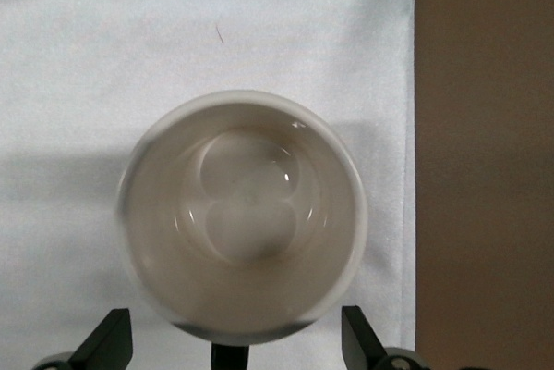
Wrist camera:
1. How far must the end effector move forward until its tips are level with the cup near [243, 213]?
57 mm.
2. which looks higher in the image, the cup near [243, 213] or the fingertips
The cup near [243, 213].
